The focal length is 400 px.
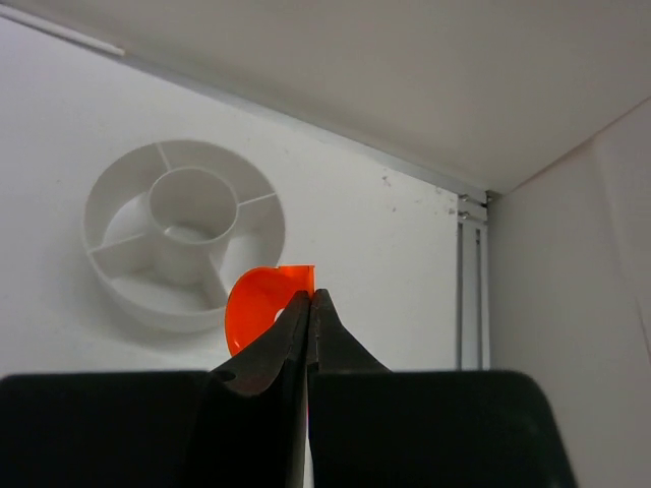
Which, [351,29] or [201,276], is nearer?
[201,276]

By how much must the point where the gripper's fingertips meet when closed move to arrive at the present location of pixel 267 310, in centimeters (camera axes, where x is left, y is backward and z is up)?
(1.9, -1.0, -0.6)

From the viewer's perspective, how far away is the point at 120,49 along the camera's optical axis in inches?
18.29

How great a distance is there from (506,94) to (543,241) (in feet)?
0.613

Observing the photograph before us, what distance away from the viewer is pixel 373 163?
1.714 feet

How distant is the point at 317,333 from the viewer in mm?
99

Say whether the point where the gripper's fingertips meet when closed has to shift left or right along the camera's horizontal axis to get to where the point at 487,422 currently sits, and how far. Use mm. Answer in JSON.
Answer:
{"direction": "right", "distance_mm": 18}

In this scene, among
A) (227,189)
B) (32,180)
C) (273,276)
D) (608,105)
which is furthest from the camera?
(608,105)

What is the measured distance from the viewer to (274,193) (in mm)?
336

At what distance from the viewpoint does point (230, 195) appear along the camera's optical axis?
0.298m

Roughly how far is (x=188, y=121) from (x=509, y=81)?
1.162ft

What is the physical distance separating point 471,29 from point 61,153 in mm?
416

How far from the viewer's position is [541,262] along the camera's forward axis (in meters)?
0.492

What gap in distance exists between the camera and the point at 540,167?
21.14 inches

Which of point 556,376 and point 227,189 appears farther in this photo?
point 556,376

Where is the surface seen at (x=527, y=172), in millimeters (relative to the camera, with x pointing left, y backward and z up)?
(-275, -549, 103)

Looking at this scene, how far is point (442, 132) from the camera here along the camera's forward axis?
0.516 meters

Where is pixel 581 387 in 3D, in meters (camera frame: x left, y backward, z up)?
(-0.251, -0.393, -0.139)

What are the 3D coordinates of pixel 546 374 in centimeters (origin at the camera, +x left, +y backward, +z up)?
(-23.8, -43.2, -13.9)

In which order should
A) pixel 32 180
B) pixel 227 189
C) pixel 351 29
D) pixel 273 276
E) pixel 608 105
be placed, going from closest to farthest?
pixel 273 276 < pixel 227 189 < pixel 32 180 < pixel 351 29 < pixel 608 105

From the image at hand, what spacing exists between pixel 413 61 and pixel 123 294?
36.4cm

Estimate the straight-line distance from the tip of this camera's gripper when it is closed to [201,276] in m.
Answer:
0.197

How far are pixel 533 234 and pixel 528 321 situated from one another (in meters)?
0.117

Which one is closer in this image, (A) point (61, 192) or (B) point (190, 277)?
(B) point (190, 277)

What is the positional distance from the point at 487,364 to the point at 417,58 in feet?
1.187

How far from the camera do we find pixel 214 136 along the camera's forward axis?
17.72 inches

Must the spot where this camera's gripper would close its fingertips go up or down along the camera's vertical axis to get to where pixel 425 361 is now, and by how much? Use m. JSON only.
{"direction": "down", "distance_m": 0.106}
